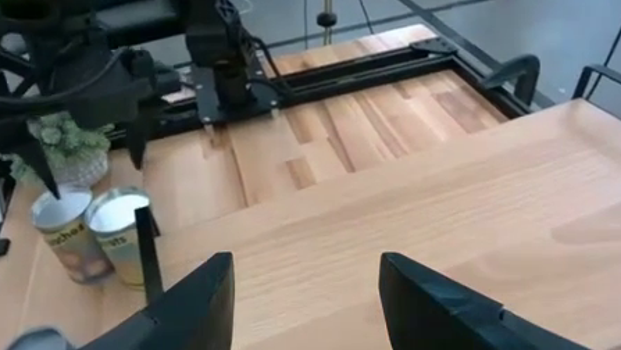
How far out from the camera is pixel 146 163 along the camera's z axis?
664 mm

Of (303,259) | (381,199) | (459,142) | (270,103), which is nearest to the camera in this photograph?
(303,259)

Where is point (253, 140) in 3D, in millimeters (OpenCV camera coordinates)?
(-88, -51, 682)

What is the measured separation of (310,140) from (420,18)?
2782 mm

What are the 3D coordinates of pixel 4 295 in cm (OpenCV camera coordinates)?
(-35.8, 14.1, 49.1)

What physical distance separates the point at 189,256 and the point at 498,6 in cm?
334.2

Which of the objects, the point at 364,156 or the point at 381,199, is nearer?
the point at 381,199

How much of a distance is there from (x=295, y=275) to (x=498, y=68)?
547 millimetres

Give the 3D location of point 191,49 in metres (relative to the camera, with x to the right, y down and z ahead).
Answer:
(-0.171, -0.179, 0.637)

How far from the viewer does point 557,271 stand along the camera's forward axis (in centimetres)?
30.0

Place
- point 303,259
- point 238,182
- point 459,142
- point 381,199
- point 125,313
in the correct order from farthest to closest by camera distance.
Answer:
point 238,182, point 125,313, point 459,142, point 381,199, point 303,259

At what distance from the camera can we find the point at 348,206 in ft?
1.172

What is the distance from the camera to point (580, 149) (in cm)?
38.9

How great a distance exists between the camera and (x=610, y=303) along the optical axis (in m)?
0.281

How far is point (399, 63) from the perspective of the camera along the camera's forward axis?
818mm

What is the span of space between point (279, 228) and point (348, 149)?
326 mm

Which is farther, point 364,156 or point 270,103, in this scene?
point 270,103

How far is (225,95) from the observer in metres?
0.711

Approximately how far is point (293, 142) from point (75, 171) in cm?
30.7

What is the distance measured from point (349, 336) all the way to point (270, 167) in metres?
0.386

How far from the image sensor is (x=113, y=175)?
2.114 feet

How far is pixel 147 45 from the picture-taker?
3.229ft

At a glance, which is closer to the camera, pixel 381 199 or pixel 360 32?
pixel 381 199
